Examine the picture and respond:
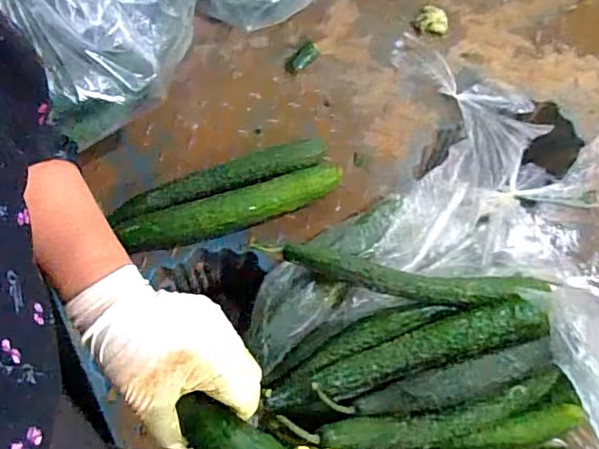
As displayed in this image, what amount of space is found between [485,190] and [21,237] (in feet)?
1.88

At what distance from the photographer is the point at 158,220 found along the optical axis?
2.073 ft

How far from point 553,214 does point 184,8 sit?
52.7 cm

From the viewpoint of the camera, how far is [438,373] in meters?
0.56

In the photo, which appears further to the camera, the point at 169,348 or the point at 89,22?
the point at 89,22

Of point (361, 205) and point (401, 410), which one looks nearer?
point (401, 410)

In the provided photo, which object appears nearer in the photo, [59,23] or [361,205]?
[59,23]

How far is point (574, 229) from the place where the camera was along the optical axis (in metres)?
0.74

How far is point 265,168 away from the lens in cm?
68.0

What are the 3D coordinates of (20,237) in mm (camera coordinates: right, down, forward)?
(-142, 7, 259)

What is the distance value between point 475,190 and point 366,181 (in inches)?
5.13

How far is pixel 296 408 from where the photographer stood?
0.54 m

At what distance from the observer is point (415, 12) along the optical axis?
800 mm

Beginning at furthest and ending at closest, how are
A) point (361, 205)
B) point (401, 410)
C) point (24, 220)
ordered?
point (361, 205) → point (401, 410) → point (24, 220)

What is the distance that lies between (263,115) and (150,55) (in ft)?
0.71

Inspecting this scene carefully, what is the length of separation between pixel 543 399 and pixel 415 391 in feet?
0.53

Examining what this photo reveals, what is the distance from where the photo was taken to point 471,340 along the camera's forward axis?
0.57m

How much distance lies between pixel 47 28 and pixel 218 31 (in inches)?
12.37

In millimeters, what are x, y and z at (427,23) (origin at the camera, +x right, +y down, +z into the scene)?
(177, -288, 793)

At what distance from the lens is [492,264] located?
64.0cm

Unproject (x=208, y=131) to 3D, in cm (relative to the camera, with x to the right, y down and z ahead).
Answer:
(-12.5, -12.6, 71.7)

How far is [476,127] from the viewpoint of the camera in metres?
0.74

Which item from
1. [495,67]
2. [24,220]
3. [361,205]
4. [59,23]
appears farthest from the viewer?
[495,67]
